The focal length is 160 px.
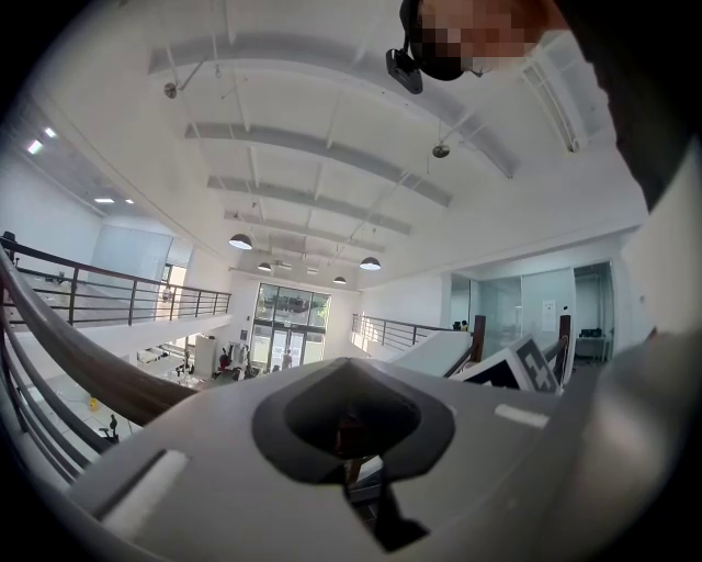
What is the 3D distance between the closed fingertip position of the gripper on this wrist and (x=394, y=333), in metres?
4.577

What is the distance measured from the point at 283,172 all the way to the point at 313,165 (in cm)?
65.8

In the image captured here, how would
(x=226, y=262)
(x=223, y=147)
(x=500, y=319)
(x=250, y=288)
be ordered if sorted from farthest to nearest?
(x=250, y=288) → (x=226, y=262) → (x=500, y=319) → (x=223, y=147)

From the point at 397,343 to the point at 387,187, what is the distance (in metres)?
3.642

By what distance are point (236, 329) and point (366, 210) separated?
636.9cm

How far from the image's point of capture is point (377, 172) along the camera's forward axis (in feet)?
7.858

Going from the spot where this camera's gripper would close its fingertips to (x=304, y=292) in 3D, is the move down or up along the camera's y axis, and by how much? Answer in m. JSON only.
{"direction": "down", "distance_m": 0.412}

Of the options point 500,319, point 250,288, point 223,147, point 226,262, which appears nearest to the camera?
point 223,147

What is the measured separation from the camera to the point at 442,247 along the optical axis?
3.010 m

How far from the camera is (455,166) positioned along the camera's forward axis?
6.737 ft

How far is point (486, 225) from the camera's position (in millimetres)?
2132

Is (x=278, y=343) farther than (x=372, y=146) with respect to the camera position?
Yes

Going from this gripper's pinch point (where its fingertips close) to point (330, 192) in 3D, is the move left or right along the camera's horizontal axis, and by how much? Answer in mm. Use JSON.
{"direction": "left", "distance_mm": 397}

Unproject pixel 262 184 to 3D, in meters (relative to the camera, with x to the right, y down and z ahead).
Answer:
(-1.856, -2.067, 3.049)

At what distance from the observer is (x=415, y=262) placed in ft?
12.355

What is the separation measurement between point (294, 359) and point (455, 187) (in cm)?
759.0

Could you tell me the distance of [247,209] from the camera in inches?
149.75

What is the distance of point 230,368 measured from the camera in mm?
5322

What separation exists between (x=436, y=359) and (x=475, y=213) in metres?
2.436

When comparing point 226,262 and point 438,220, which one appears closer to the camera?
point 438,220

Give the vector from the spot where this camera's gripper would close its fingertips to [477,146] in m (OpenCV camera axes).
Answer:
(1.591, -1.739, 1.320)

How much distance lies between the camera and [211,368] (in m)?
4.941

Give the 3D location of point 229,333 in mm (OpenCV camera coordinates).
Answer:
(-4718, 2047, 5613)

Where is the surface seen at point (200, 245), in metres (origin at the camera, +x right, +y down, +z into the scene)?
(-3.709, -0.897, 3.288)

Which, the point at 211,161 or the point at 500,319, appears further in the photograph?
the point at 500,319

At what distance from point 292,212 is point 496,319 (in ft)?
18.598

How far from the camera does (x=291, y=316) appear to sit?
21.418 feet
